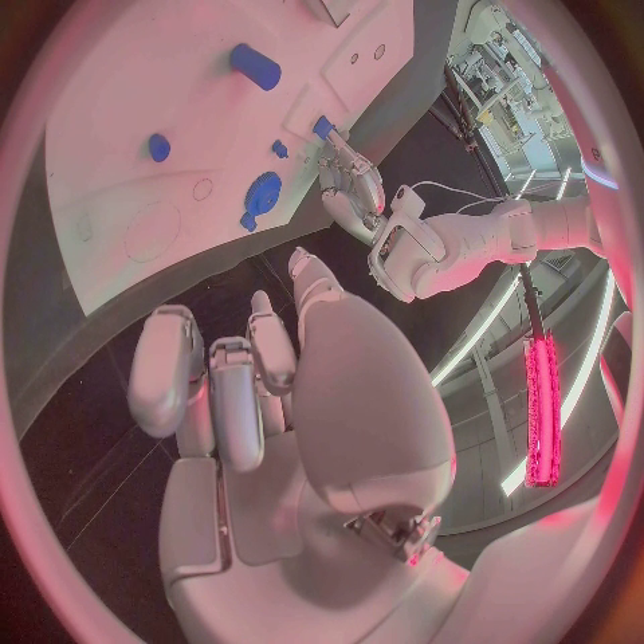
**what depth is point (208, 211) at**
About 7.1 inches.

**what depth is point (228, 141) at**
About 5.0 inches.

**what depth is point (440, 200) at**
About 22.0 inches.

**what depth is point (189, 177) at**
About 4.9 inches.

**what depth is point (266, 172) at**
About 8.3 inches.

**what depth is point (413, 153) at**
About 20.0 inches.

